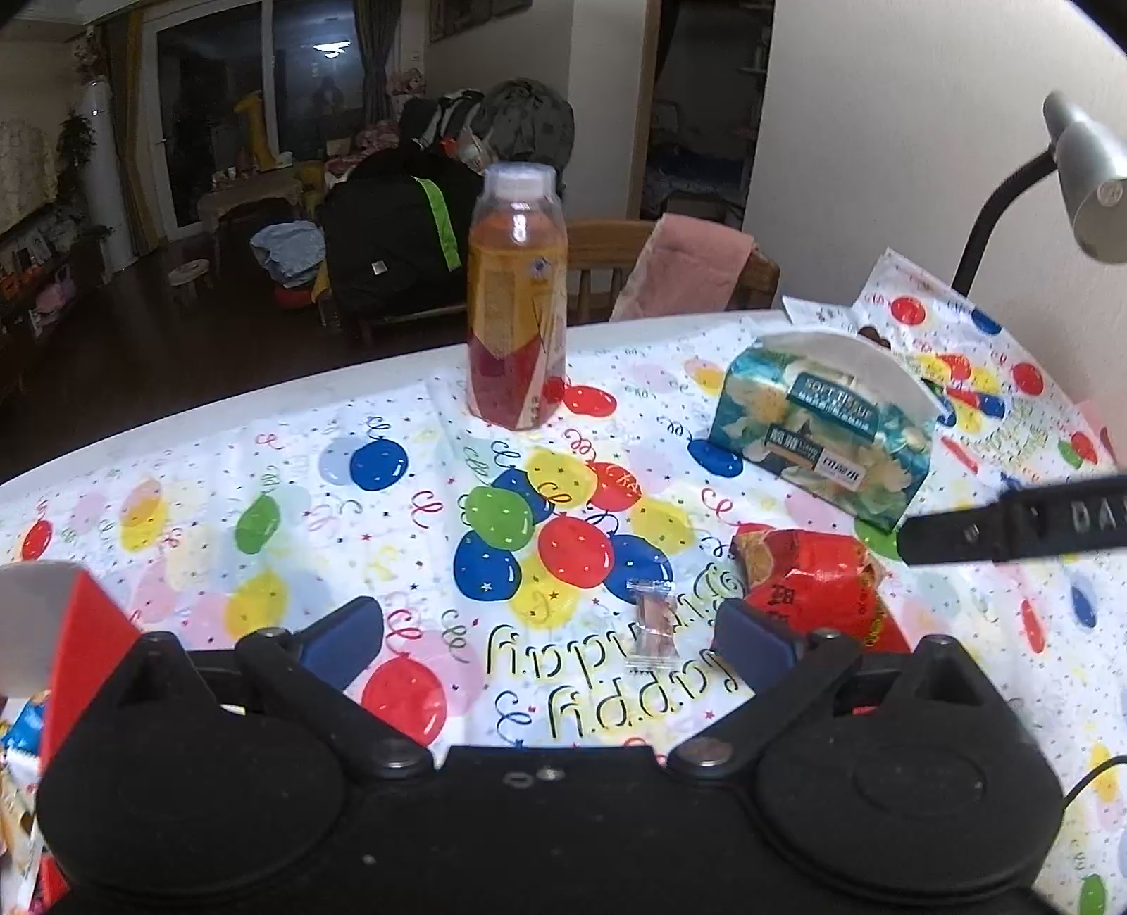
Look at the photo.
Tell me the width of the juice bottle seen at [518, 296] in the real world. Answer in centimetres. 6.6 centimetres.
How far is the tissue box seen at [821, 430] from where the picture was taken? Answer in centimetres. 31.4 centimetres.
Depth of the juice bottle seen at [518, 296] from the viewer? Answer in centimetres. 31.5 centimetres.
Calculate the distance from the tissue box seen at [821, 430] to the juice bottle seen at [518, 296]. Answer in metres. 0.214 metres.
